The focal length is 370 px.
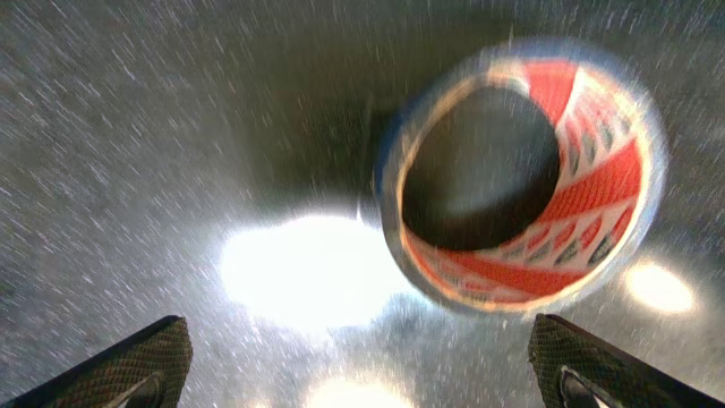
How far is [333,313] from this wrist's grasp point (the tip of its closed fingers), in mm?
81

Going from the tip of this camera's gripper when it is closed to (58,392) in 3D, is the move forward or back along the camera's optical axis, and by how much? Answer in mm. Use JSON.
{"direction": "back", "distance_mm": 37}

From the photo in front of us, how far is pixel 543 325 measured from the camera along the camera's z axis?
0.093 metres

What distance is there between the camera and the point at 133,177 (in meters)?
0.163

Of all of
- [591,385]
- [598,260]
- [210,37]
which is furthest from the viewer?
[210,37]

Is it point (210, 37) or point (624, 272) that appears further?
point (624, 272)

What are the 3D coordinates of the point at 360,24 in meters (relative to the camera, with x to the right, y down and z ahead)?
(0.000, -0.074, 0.148)

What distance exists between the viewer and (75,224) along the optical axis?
6.60 inches

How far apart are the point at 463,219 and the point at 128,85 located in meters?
0.154

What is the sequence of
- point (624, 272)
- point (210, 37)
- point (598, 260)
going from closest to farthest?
1. point (598, 260)
2. point (210, 37)
3. point (624, 272)

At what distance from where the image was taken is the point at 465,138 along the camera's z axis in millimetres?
157

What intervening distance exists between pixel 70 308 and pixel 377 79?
18.0cm

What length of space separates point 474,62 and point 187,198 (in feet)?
0.447

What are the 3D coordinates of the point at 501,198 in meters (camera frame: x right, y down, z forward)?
(0.062, -0.004, 0.163)

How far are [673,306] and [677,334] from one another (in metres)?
0.016

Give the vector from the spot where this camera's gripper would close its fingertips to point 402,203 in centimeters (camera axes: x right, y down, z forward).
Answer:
(1.8, -3.2, 6.4)

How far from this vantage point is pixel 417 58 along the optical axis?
151mm

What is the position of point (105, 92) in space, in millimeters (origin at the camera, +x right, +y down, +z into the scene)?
(-107, -48, 155)

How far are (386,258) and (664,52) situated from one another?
14.3cm

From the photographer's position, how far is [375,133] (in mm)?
158

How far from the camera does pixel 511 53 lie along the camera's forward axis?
5.89 inches

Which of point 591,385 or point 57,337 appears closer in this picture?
point 591,385

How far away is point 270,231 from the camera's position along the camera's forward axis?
0.551 feet

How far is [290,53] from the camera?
0.151 metres

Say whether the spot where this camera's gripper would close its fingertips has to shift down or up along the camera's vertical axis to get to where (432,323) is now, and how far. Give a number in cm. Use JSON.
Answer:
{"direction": "down", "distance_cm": 2.5}

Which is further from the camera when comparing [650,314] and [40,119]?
[650,314]

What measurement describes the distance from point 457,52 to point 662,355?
178 millimetres
